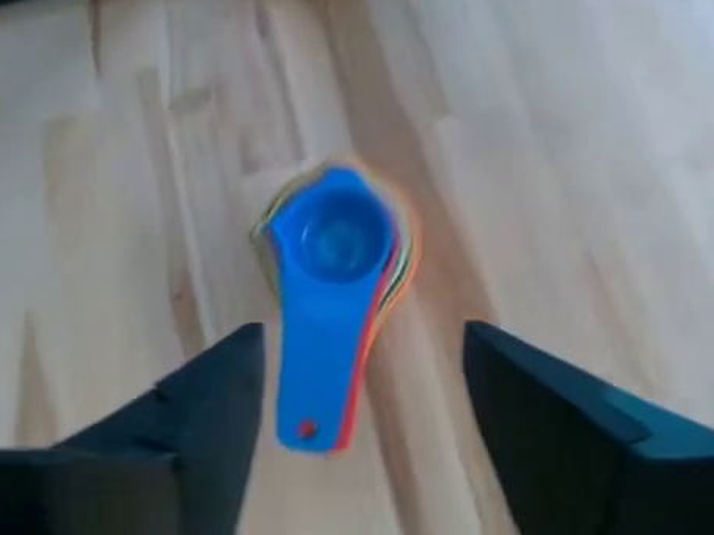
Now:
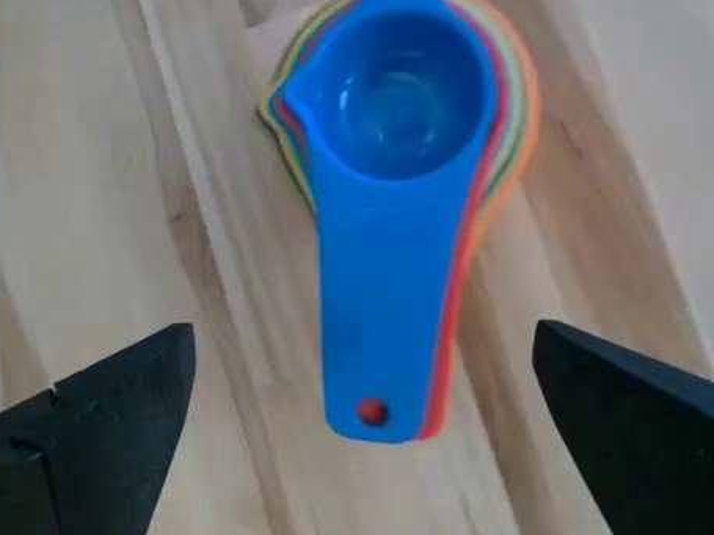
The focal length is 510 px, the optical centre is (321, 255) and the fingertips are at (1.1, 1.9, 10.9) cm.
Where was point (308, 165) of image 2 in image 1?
[282, 272]
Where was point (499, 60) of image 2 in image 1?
[396, 218]
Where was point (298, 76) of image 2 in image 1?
[280, 218]
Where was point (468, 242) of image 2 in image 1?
[372, 328]
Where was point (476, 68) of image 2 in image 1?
[381, 223]
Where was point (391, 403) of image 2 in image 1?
[319, 424]
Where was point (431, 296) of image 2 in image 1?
[349, 354]
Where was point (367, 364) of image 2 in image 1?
[307, 396]
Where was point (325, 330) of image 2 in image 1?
[282, 375]
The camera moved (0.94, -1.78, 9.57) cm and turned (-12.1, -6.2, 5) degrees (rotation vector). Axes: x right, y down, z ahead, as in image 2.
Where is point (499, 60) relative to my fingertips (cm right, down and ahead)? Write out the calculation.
In image 1: (396, 218)
Lens distortion: small
Without the rotation = (396, 218) rotated by (12.1, 6.2, -5) degrees = (449, 95)
Shift in x = 449 - 499 = -50 px
Pixels from centre = 449 - 321 = 128 px
Depth = (focal length * move right - pixels from centre * move ahead) / shift = (510 * 0.94 - 128 * 9.57) / (-50) = (479.4 - 1224.96) / (-50) = -745.56 / (-50) = 14.9 cm
Right of the camera = (x - centre x) * depth / focal length = (499 - 321) * 14.9 / 510 = 5.2 cm
Down from the camera = (y - centre y) * depth / focal length = (60 - 255) * 14.9 / 510 = -5.7 cm
Offset = (right, down, depth) - fingertips = (5.2, -5.7, 14.9) - (1.1, 1.9, 10.9) = (4.1, -7.6, 4.0) cm
Would the fingertips close on that exact spot? no
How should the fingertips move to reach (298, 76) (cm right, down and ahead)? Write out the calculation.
In image 1: (280, 218)
Lens distortion: small
Without the rotation = (280, 218) rotated by (12.1, 6.2, -5) degrees = (327, 108)
Shift in y = 108 - 76 = 32 px
Pixels from centre = 108 - 255 = -147 px
Depth = (focal length * move down - pixels from centre * move ahead) / shift = (510 * (-1.78) - (-147) * 9.57) / 32 = (-907.8 - (-1406.79)) / 32 = 498.99 / 32 = 15.6 cm
Right of the camera = (x - centre x) * depth / focal length = (298 - 321) * 15.6 / 510 = -0.7 cm
Down from the camera = (y - centre y) * depth / focal length = (76 - 255) * 15.6 / 510 = -5.5 cm
Offset = (right, down, depth) - fingertips = (-0.7, -5.5, 15.6) - (1.1, 1.9, 10.9) = (-1.8, -7.4, 4.7) cm
Would the fingertips close on that exact spot? no
